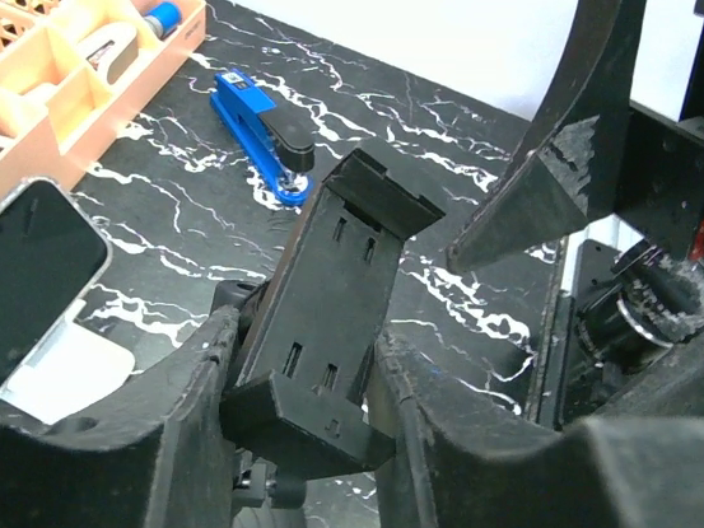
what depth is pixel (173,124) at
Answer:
51.1 centimeters.
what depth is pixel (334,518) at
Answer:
36.1 centimeters.
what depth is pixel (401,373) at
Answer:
9.9 centimeters.
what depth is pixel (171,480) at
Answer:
6.9 centimeters.
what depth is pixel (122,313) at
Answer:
40.1 centimeters.
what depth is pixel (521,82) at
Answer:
62.2 centimeters.
